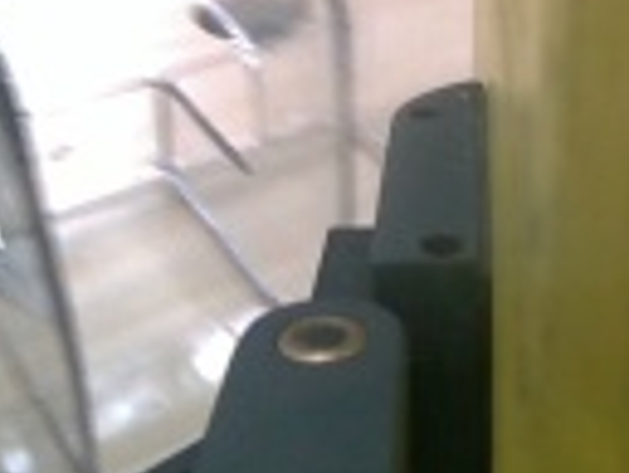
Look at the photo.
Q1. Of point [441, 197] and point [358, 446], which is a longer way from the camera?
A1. Point [441, 197].

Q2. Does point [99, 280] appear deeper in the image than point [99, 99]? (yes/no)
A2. No.

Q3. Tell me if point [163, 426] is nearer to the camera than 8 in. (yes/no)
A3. No.

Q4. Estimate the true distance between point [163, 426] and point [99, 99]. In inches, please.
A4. Approximately 6.7 in.

